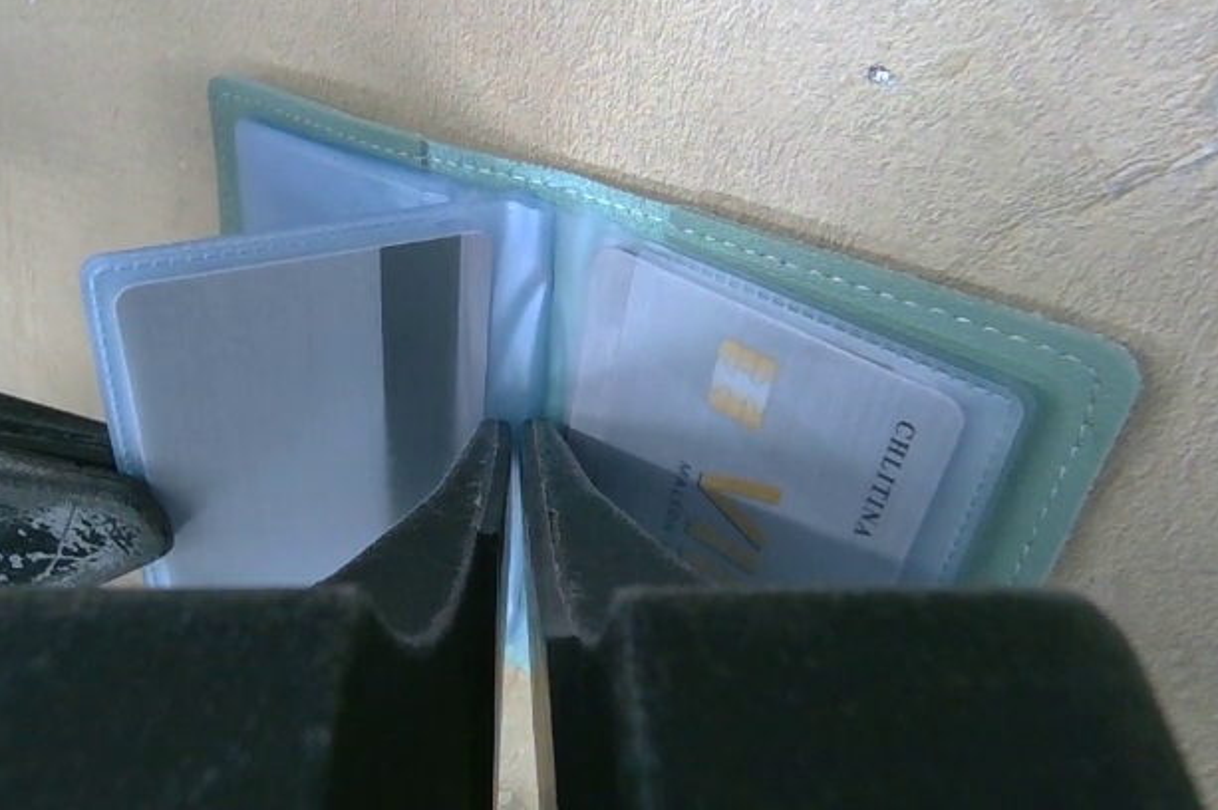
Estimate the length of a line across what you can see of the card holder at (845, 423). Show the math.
True span ≈ 12.4 cm
Edge pixels: (86, 299), (1045, 572)
Span in the image = √((1045 − 86)² + (572 − 299)²) = 997 px
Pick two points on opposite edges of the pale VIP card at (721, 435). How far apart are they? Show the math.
True span ≈ 5.2 cm
Edge pixels: (580, 370), (916, 526)
Span in the image = √((916 − 580)² + (526 − 370)²) = 370 px
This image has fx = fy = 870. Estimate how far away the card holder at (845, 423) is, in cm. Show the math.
Distance = focal length × true span ÷ span in the image = 870 × 12.4 ÷ 997 = 10.8 cm
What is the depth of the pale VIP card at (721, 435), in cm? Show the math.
Distance = focal length × true span ÷ span in the image = 870 × 5.2 ÷ 370 = 12.2 cm
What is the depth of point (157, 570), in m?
0.132
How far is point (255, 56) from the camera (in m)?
0.167
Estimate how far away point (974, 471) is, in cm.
10.2
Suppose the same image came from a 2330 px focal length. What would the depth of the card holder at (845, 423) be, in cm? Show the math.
Distance = focal length × true span ÷ span in the image = 2330 × 12.4 ÷ 997 = 29.0 cm
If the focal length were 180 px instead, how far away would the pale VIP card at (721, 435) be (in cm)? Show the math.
Distance = focal length × true span ÷ span in the image = 180 × 5.2 ÷ 370 = 2.5 cm
